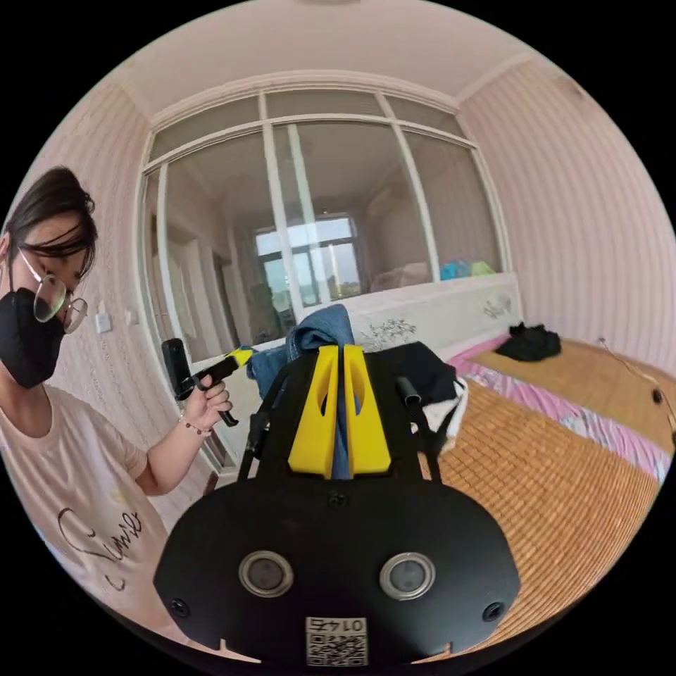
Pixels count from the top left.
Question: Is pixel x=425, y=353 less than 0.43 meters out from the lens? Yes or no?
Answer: no

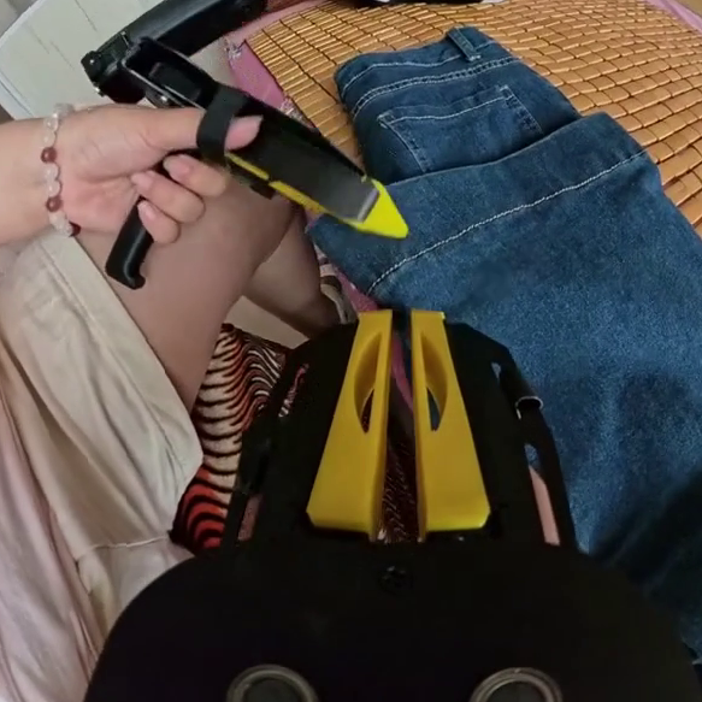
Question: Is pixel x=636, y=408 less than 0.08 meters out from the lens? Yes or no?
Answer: no

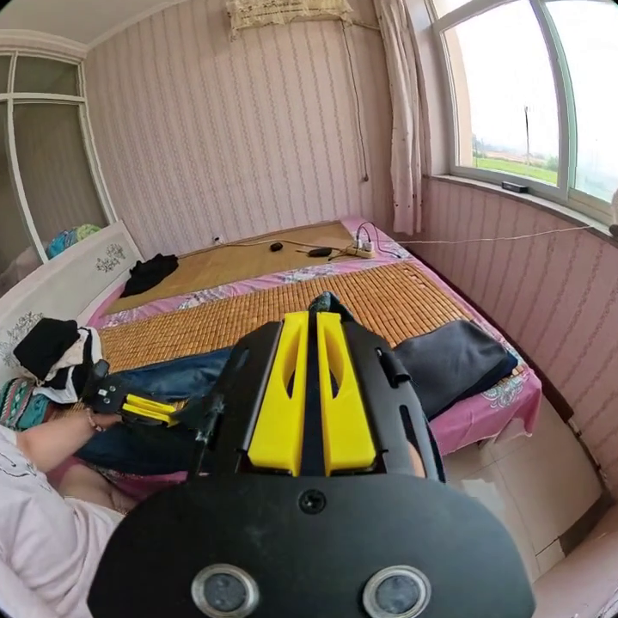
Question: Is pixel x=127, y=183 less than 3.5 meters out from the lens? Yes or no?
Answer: yes

